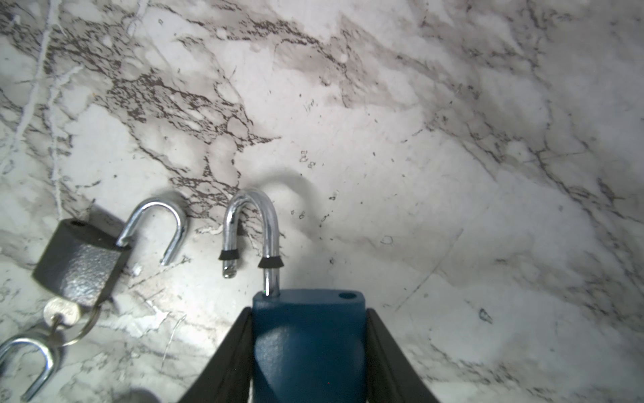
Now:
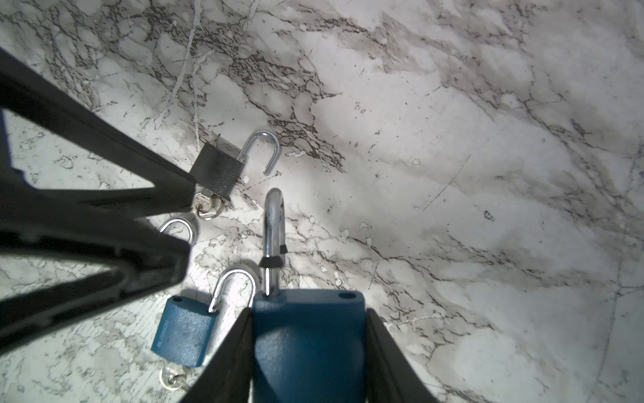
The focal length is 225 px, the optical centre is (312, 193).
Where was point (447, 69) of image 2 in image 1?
[434, 104]
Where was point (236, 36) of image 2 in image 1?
[117, 45]
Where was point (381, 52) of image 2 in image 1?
[339, 76]
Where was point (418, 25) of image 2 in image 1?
[392, 35]
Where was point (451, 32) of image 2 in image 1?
[440, 48]
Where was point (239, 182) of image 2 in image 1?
[127, 274]
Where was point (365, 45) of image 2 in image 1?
[315, 64]
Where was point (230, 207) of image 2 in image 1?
[114, 311]
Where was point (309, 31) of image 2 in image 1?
[231, 40]
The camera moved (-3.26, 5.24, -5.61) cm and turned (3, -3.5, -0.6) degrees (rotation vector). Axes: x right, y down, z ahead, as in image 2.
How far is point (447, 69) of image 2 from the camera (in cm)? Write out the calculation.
In image 1: (434, 104)
Lens distortion: small, but non-square pixels can throw off triangulation
Depth ≈ 17.6 cm
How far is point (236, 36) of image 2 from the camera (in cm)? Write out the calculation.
In image 1: (117, 45)
Lens distortion: small, but non-square pixels can throw off triangulation
Depth ≈ 18.5 cm
